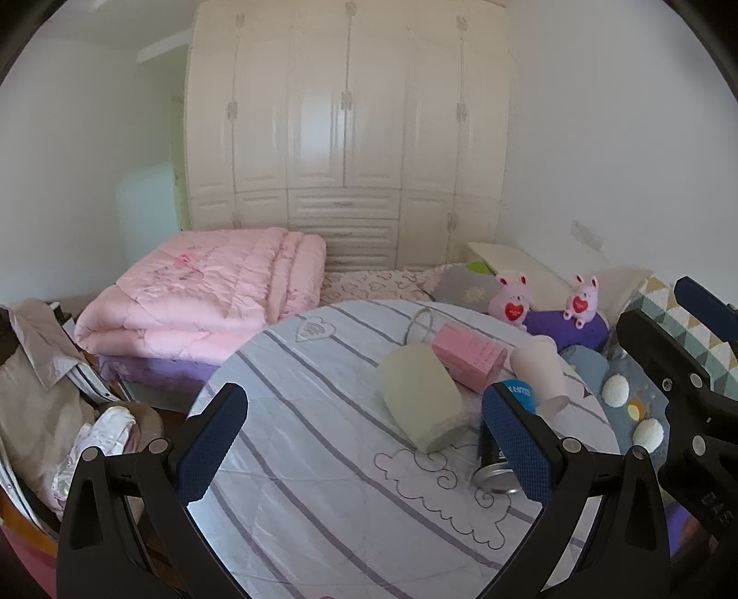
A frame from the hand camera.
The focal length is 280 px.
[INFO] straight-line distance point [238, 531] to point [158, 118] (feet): 11.6
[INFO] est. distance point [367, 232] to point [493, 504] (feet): 6.2
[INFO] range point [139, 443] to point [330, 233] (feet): 5.7
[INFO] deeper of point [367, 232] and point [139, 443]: point [367, 232]
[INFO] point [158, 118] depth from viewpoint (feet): 6.5
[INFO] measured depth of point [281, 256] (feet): 4.0
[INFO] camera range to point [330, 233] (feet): 6.4
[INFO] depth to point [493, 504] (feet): 0.7
